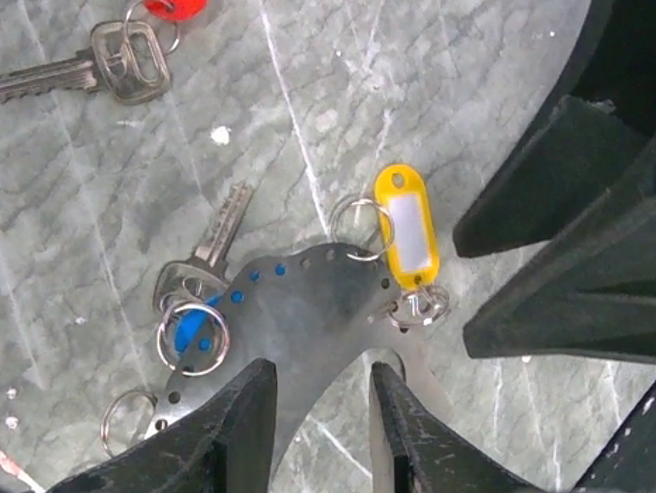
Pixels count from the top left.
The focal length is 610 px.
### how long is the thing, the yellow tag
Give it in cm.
4.8

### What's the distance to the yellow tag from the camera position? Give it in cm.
23.7

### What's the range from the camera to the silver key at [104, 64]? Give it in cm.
18.6

